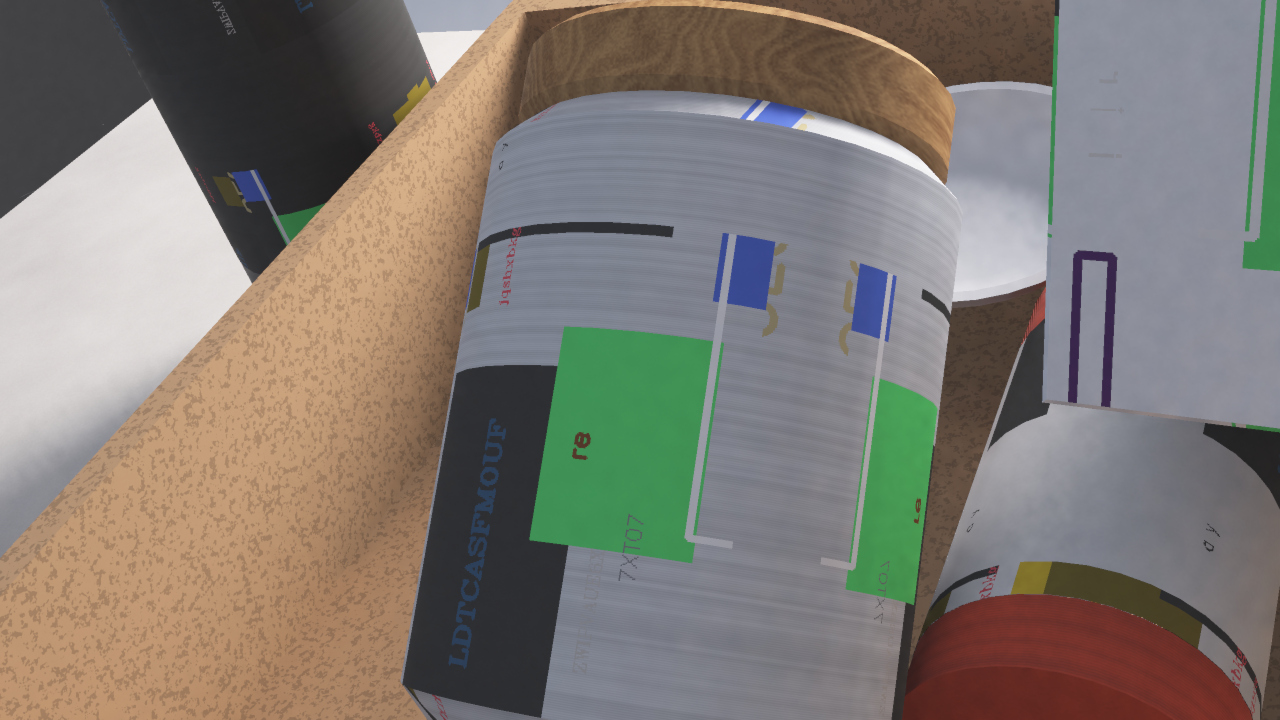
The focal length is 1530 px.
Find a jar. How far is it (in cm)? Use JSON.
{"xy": [694, 379], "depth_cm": 21.8}
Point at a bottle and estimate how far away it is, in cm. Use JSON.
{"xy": [1104, 568], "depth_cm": 24.5}
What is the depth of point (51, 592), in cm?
31.0
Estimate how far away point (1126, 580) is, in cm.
24.3
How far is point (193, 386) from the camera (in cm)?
34.2
